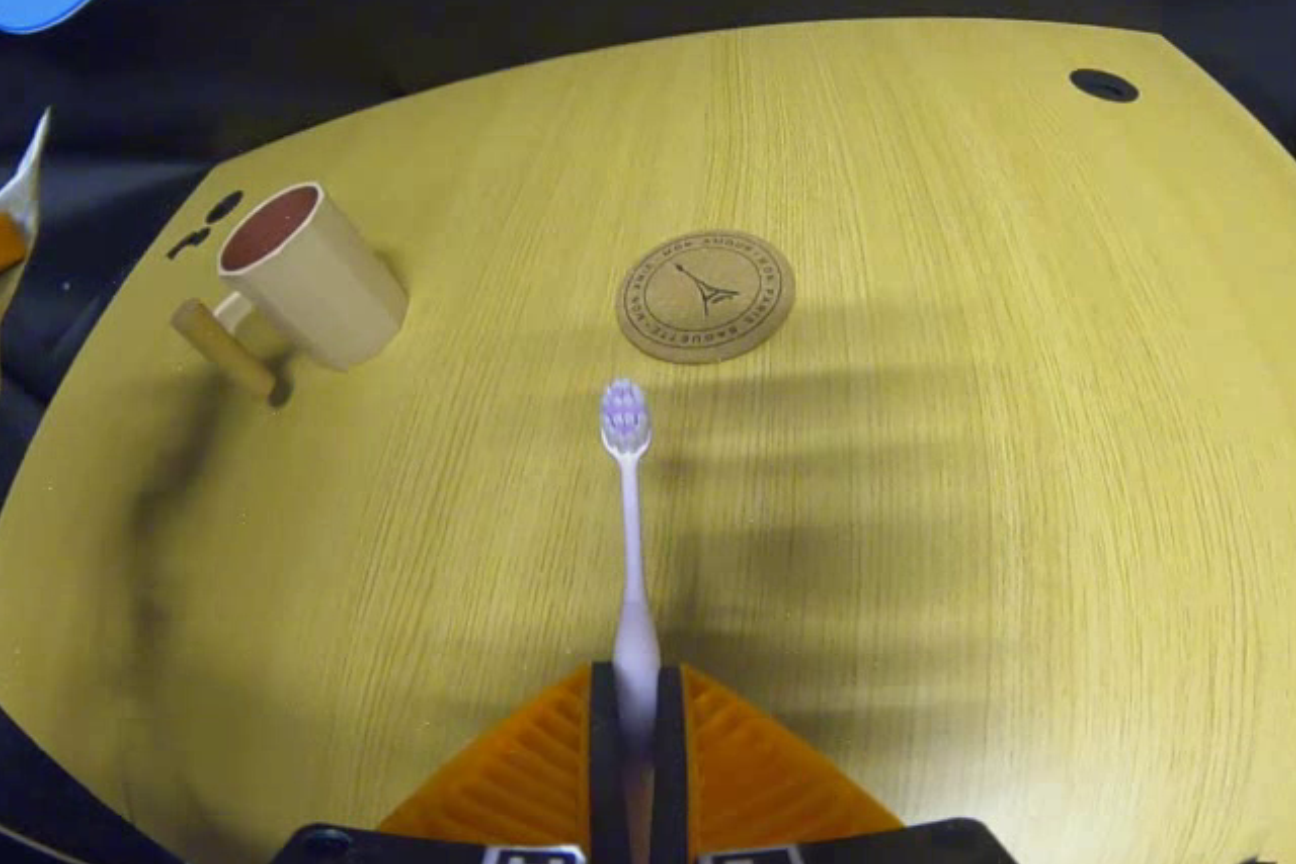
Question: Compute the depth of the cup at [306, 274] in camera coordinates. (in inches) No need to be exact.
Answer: 13 in, roughly.

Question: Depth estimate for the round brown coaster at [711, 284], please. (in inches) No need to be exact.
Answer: Its depth is about 13 in.

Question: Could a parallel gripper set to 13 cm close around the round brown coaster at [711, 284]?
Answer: Yes

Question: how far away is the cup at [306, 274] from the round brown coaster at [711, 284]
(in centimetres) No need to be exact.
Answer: About 22 cm, straight-line.

